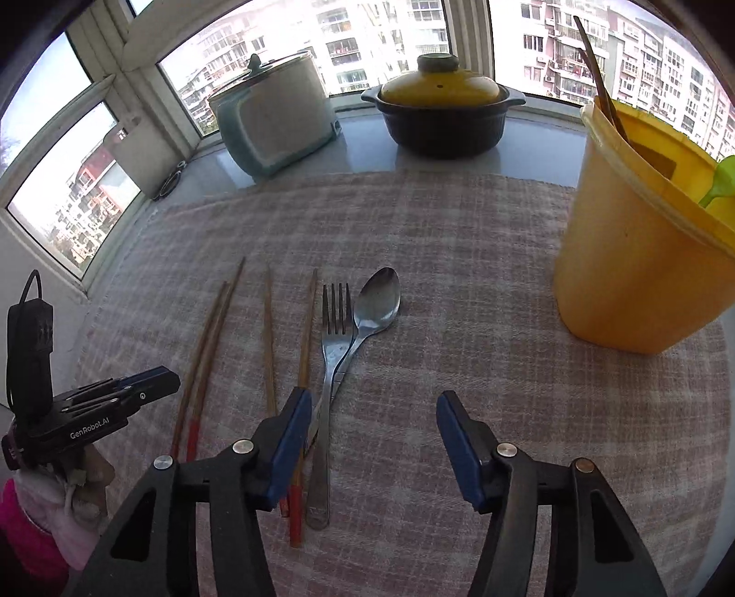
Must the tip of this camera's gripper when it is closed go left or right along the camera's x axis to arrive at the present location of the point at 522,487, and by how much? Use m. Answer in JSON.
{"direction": "right", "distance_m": 0.038}

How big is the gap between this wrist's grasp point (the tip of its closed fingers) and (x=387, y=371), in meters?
0.063

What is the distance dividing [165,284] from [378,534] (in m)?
0.370

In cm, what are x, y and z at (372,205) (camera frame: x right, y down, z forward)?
(0.2, -11.5, 27.0)

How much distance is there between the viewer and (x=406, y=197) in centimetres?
26.5

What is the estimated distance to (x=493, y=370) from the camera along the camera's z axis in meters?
0.174

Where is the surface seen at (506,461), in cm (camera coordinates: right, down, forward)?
(3.9, 4.0, 6.7)

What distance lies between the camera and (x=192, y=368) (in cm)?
23.0

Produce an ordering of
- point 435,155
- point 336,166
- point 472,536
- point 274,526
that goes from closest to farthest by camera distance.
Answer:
point 472,536
point 274,526
point 435,155
point 336,166

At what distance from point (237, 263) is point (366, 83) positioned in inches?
16.48

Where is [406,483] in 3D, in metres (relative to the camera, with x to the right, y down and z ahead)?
(0.023, 0.102, 0.154)

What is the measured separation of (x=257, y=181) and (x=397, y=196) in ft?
0.744

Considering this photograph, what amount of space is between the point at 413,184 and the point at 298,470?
28.4cm

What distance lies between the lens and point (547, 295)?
0.187 m

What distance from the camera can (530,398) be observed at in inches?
6.25

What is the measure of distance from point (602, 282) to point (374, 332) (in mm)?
156

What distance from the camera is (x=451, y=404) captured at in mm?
98

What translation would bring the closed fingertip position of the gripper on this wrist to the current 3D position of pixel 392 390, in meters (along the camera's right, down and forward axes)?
(0.014, 0.011, 0.055)

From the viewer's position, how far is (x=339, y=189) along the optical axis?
296 mm

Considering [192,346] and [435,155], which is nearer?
[192,346]

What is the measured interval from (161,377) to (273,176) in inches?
12.08

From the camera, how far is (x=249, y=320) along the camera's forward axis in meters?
0.239

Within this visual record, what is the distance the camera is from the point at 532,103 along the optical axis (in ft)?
1.022

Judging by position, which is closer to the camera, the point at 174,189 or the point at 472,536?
the point at 472,536

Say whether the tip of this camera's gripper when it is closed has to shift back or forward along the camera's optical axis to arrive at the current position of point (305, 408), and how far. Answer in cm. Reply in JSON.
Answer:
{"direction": "back", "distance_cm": 2.7}

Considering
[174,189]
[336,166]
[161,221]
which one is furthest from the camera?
[174,189]

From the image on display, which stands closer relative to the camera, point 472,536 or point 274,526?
point 472,536
